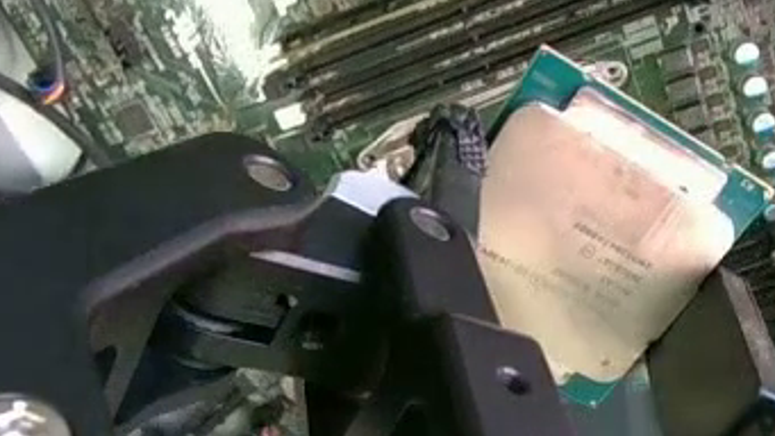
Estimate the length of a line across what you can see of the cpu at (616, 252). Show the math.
Actual size: about 4.0 cm
Edges: (485, 168), (687, 299)
Apparent size = sqrt((687 - 485)^2 + (299 - 168)^2) = 241 px
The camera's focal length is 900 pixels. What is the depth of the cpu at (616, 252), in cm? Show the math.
Distance from the camera = focal length * actual size / apparent size = 900 * 4.0 / 241 = 14.9 cm
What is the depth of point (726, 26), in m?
0.309
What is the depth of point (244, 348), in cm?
10.5
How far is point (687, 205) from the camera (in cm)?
14.5
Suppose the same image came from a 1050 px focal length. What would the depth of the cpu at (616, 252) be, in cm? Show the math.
Distance from the camera = focal length * actual size / apparent size = 1050 * 4.0 / 241 = 17.4 cm
